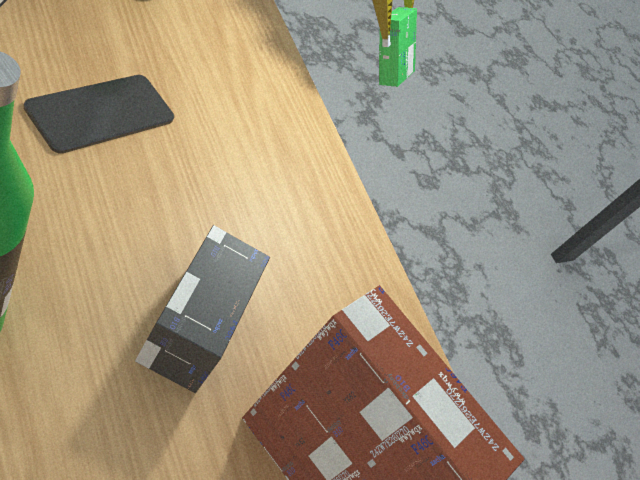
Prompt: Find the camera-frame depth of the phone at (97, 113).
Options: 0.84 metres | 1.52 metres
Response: 0.84 metres

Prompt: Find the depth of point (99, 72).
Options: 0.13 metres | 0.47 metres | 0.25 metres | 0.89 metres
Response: 0.89 metres

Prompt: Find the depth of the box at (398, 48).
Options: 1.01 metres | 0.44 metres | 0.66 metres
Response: 1.01 metres

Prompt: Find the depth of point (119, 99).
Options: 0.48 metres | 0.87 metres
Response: 0.87 metres

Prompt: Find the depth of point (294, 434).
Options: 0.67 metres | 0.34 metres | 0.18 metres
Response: 0.67 metres

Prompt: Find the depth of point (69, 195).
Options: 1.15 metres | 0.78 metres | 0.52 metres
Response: 0.78 metres

